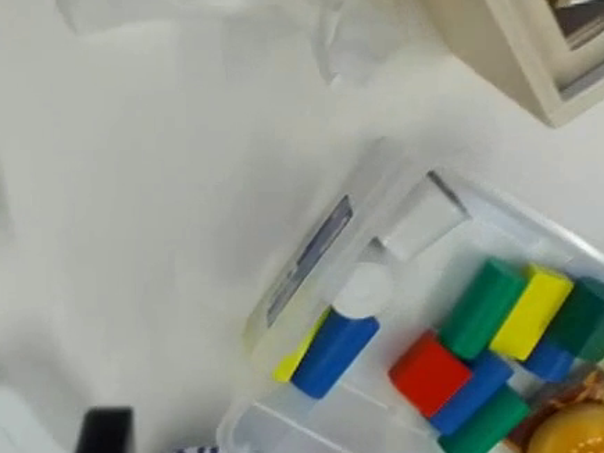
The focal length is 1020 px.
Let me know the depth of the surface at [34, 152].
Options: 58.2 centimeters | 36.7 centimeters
58.2 centimeters
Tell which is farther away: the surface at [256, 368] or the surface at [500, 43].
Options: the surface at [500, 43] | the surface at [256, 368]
the surface at [256, 368]
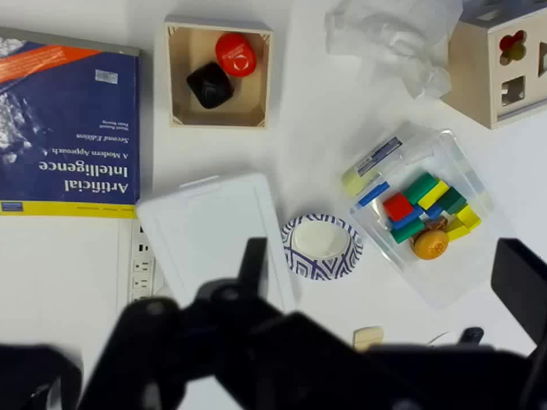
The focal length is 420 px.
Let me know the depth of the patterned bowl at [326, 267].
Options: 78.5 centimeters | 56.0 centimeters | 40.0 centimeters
78.5 centimeters
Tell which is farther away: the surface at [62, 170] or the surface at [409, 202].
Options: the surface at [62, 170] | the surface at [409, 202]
the surface at [409, 202]
